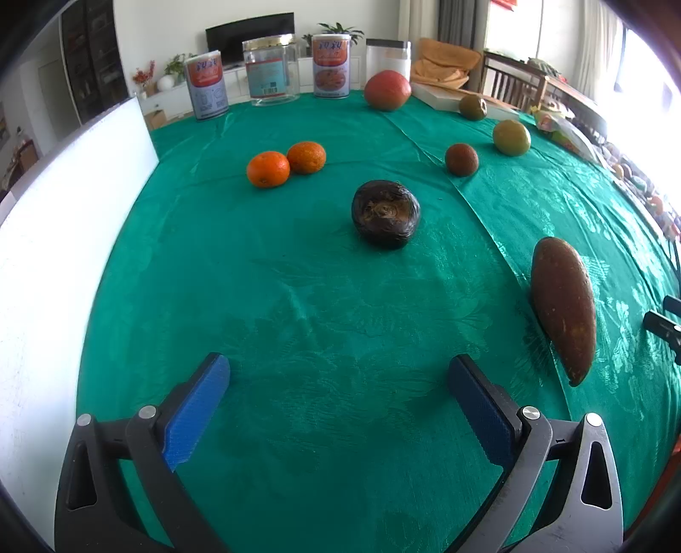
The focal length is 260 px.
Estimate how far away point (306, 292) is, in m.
0.138
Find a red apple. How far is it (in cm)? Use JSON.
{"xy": [387, 90], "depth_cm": 28.3}
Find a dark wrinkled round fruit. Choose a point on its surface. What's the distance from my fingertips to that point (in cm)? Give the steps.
Where the fingertips would meet: at (336, 349), depth ≈ 13.1 cm
Dark wrinkled round fruit: at (386, 213), depth ≈ 14.3 cm
Ahead = object depth - fingertip depth = 14.3 - 13.1 = 1.2 cm
Right of the fingertips ≈ 2.8 cm
Down from the fingertips ≈ -7.3 cm
Distance = √(ahead² + right² + down²) = √(1.2² + 2.8² + (-7.3)²) = 7.9 cm
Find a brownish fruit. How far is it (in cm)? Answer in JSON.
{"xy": [473, 106], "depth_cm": 31.2}
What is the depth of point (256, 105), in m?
0.363
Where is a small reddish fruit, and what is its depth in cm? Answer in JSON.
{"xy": [461, 158], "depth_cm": 19.5}
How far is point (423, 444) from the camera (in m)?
0.091
